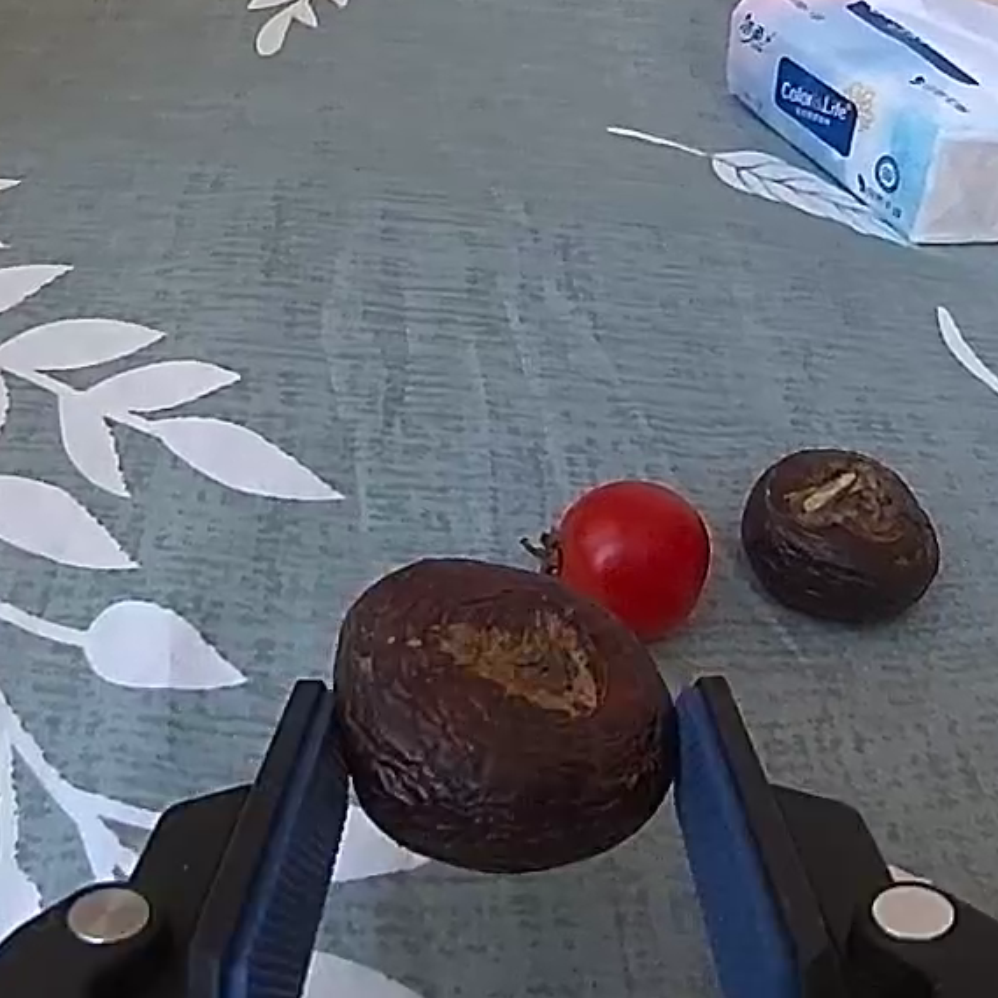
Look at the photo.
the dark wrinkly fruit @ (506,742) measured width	37 millimeters
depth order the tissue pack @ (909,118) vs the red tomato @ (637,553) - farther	the tissue pack
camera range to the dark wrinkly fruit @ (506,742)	109 millimeters
